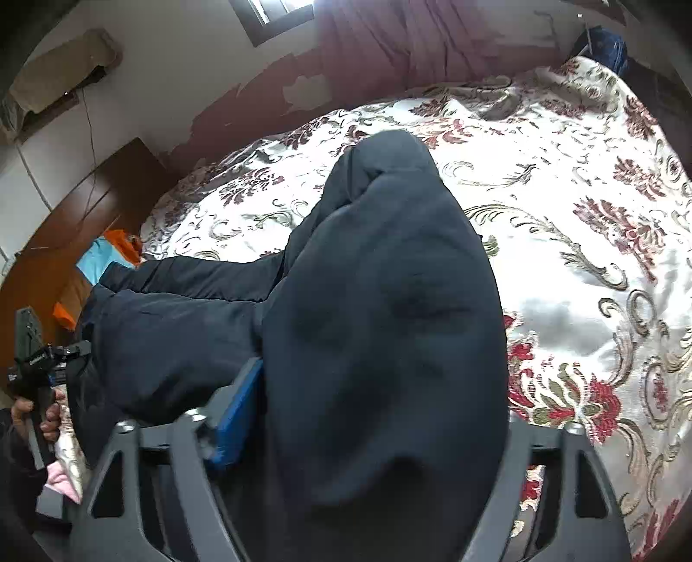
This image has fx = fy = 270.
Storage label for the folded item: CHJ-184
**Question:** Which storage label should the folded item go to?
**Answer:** CHJ-184

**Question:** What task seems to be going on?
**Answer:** Someone seems to be handling or folding a dark padded garment over a bed using hand-held grippers.

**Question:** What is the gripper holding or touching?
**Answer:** A dark padded garment

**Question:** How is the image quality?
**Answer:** The image is a bit soft and grainy, with a bright window at the top and darker corners.

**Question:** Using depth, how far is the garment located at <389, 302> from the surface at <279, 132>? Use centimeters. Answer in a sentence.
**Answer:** The estimated distance from the surface at <279, 132> to the garment located at <389, 302> is 124.0 centimetres.

